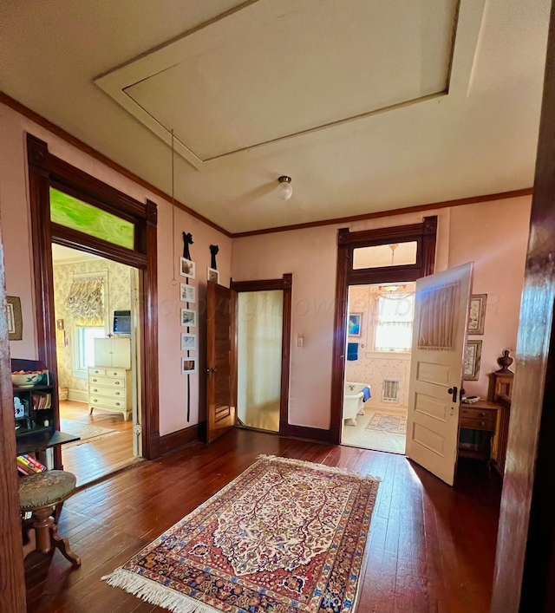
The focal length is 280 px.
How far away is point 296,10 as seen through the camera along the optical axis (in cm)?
128

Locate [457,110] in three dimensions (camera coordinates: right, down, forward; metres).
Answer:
(1.19, -1.30, 1.83)

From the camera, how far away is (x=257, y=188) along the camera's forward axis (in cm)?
294

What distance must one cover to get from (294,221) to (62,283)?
16.6 ft

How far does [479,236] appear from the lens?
3.03 metres

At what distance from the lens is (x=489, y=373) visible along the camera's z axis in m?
2.96

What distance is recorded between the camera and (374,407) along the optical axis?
549 cm

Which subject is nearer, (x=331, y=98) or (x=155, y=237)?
(x=331, y=98)

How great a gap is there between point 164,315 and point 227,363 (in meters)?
1.22

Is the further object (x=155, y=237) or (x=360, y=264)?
(x=360, y=264)

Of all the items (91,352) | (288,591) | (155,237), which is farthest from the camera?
(91,352)

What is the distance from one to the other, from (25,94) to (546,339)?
2.83 meters

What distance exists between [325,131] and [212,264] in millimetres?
2367

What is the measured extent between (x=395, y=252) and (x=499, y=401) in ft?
7.41

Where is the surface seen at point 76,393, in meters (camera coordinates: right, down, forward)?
(-4.00, 1.73, 5.49)

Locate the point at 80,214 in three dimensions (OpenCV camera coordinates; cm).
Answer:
(-172, -80, 240)

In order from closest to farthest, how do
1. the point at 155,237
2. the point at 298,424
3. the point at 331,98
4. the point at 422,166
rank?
the point at 331,98
the point at 422,166
the point at 155,237
the point at 298,424

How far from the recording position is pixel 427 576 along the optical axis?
5.26ft

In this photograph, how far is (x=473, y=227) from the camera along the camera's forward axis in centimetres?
305

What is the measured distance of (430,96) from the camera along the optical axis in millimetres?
1724

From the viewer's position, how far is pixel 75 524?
6.49ft

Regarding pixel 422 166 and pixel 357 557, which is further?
pixel 422 166

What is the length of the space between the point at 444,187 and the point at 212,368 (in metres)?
3.32
